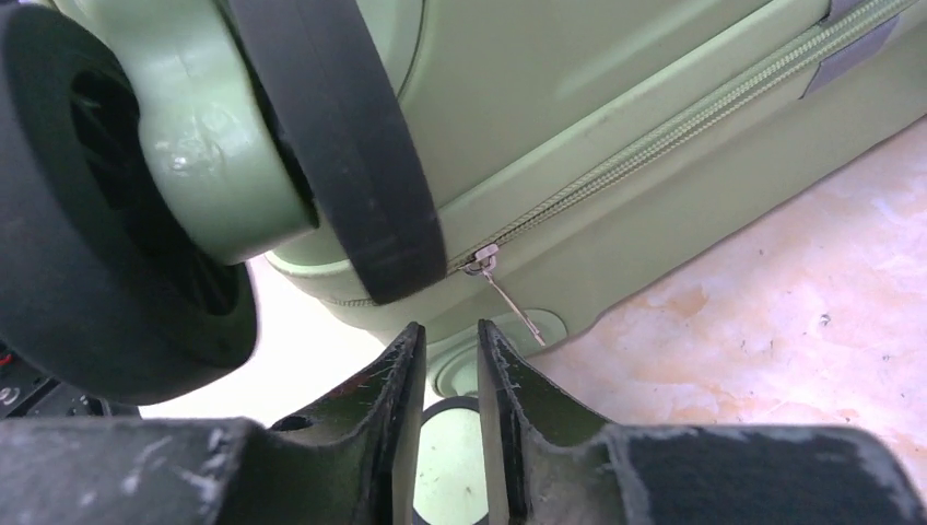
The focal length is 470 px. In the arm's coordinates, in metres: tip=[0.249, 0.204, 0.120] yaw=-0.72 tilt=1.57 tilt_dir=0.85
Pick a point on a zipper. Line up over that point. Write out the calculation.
Zipper: at (656, 132)
Where the gripper would land: (451, 330)
Gap right in the image ≈ 0.074 m
Gap up in the image ≈ 0.052 m
Image right, in the arm's axes = (cos(yaw), sin(yaw)) = (cos(-0.72), sin(-0.72)) = (0.752, -0.659)
Image up, in the arm's axes = (-sin(yaw), cos(yaw)) = (0.659, 0.752)
Move = gap right × image right + gap up × image up = 0.074 × (0.752, -0.659) + 0.052 × (0.659, 0.752) = (0.090, -0.010) m
New position = tip + move = (0.249, 0.204) + (0.090, -0.010) = (0.339, 0.194) m
Length of the move = √(0.090² + (-0.010)²) = 0.091 m
Lined up to begin with (within 0.02 m)? 0.091 ≥ 0.02, so no
